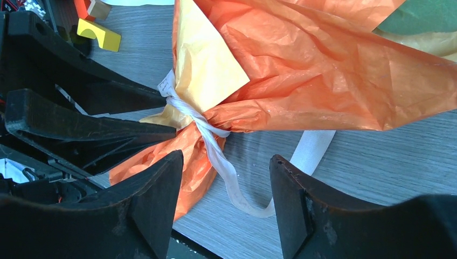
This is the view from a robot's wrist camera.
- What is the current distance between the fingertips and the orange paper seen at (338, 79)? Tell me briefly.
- Around 9.2 cm to the orange paper seen at (338, 79).
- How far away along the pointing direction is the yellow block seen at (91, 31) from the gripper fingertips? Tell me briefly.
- The yellow block seen at (91, 31) is 25.7 cm ahead.
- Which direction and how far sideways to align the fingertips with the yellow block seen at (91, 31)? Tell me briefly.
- Looks like 20.9 cm left.
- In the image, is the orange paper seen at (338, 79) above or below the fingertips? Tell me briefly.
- The orange paper seen at (338, 79) appears above the fingertips in the image.
